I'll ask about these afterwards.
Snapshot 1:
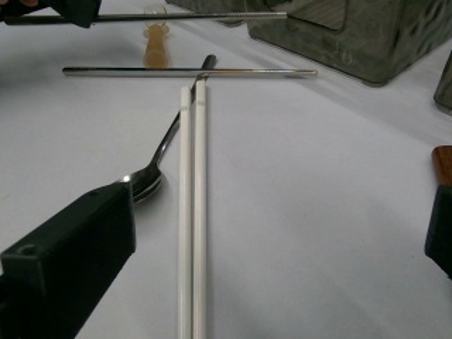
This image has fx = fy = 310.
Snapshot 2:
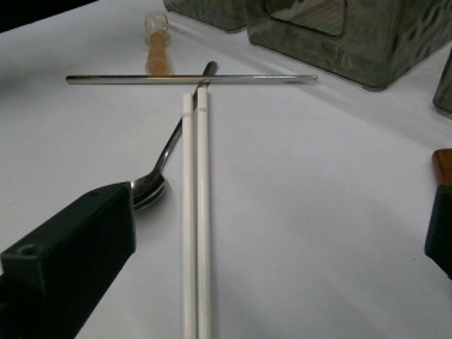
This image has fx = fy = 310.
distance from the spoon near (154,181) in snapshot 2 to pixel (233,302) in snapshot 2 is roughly 8.4 centimetres
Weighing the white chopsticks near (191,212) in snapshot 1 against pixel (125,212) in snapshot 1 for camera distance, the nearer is pixel (125,212) in snapshot 1.
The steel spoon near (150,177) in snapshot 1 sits 17.7 centimetres from the camera.
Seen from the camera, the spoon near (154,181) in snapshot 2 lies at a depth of 18.2 centimetres.
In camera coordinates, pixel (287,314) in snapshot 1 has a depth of 12.2 centimetres.
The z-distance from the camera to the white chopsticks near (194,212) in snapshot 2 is 17.2 centimetres.
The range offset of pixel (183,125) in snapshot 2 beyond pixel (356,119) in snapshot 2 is 3.2 centimetres.
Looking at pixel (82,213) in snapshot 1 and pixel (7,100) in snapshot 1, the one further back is pixel (7,100) in snapshot 1.
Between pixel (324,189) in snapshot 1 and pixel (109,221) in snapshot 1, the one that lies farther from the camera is pixel (324,189) in snapshot 1.
